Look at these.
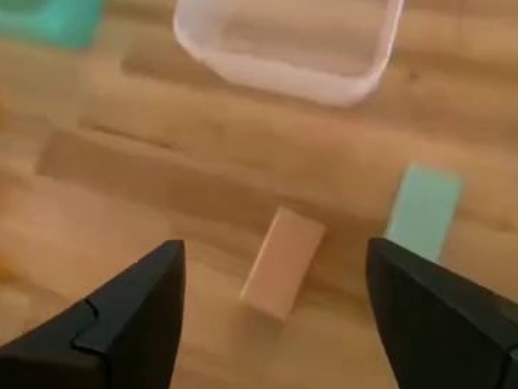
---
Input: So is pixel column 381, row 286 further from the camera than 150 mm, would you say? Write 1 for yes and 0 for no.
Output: 0
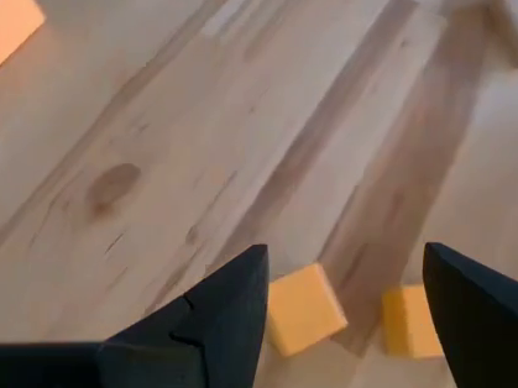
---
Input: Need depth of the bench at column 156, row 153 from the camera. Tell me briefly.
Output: Roughly 222 mm.
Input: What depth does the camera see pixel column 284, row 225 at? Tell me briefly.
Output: About 211 mm from the camera.
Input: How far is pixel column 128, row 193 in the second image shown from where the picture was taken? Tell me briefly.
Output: About 214 mm from the camera.
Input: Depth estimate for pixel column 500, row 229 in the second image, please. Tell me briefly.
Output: About 213 mm.
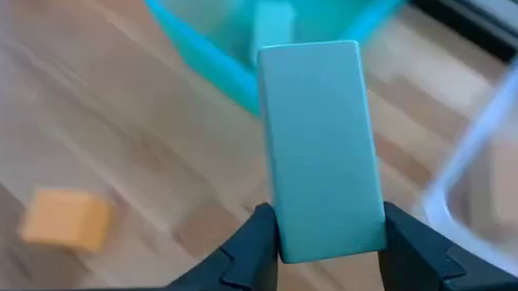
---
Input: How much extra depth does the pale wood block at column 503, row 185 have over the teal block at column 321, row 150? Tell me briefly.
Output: Roughly 108 mm.
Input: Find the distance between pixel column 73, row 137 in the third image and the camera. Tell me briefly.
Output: 249 mm from the camera.
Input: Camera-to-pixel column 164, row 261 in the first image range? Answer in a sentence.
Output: The camera is 91 mm from pixel column 164, row 261 in the first image.
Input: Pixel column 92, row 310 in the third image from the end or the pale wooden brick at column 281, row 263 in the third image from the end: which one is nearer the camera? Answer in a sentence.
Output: Pixel column 92, row 310 in the third image from the end is closer.
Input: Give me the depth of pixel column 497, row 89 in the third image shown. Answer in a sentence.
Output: I'd say 259 mm.
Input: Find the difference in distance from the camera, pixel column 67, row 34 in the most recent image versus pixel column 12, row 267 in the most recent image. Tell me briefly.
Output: by 68 mm
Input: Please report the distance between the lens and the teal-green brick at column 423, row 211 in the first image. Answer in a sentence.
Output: The camera is 270 mm from the teal-green brick at column 423, row 211 in the first image.
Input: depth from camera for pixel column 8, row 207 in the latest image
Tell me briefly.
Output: Maybe 231 mm.
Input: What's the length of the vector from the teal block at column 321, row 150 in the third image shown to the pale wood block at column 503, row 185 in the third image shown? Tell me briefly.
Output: Around 176 mm.
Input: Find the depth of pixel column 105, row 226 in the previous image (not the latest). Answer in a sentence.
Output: It's 208 mm away.
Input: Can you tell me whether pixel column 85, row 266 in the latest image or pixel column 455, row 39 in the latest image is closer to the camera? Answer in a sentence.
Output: It looks like pixel column 85, row 266 in the latest image is nearer.
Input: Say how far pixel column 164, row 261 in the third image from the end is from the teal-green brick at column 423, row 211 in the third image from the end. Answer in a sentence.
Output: The distance is about 211 mm.
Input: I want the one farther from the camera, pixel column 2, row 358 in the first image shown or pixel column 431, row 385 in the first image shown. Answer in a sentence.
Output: The more distant is pixel column 431, row 385 in the first image shown.
